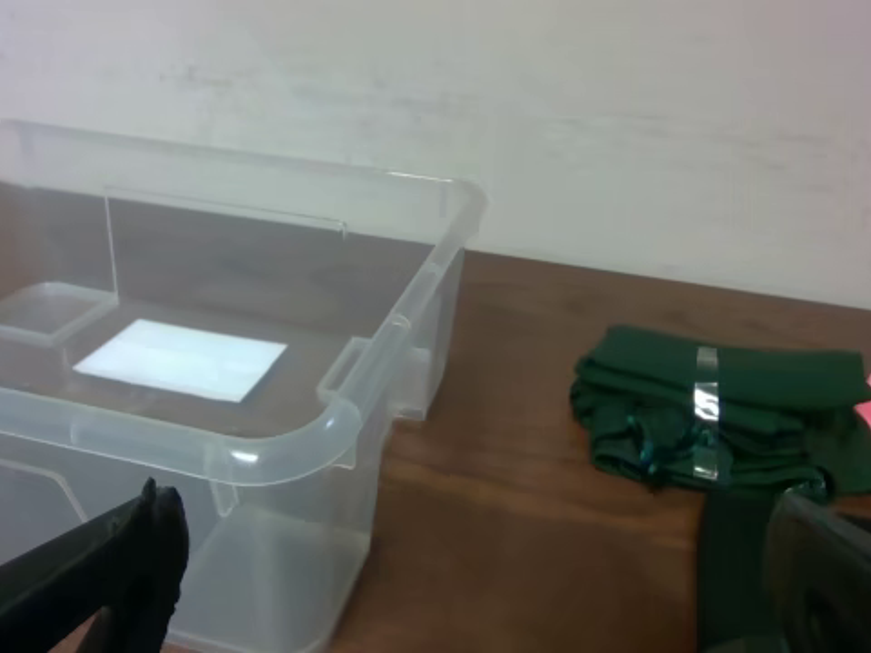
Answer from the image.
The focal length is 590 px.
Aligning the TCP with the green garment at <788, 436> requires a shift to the right.
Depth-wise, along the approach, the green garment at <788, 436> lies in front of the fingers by 20.9 cm.
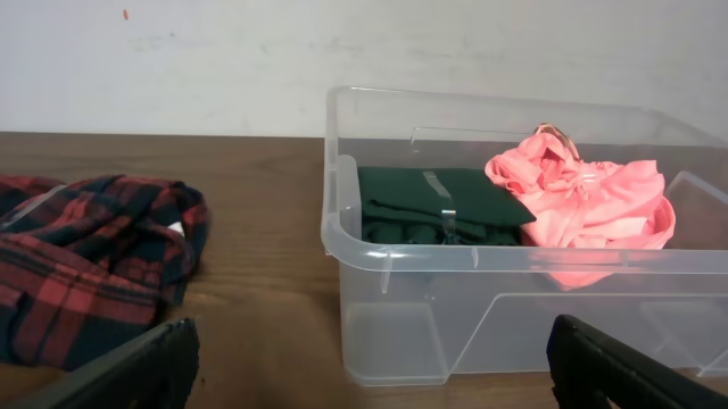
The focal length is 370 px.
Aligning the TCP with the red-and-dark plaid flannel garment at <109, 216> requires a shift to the left.
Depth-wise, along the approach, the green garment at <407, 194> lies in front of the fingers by 25.2 cm.
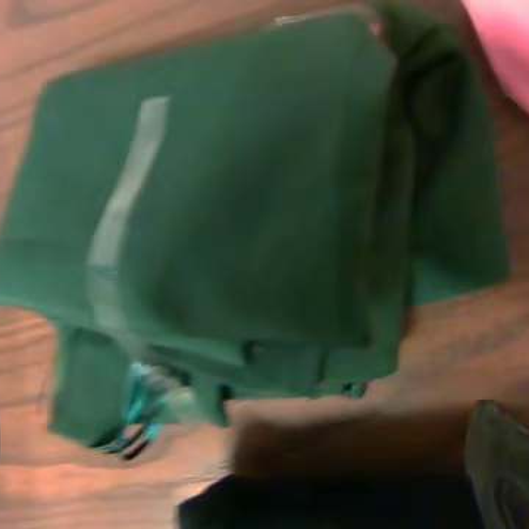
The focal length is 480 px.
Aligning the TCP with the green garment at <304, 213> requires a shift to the right.
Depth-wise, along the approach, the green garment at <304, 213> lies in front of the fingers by 4.3 cm.
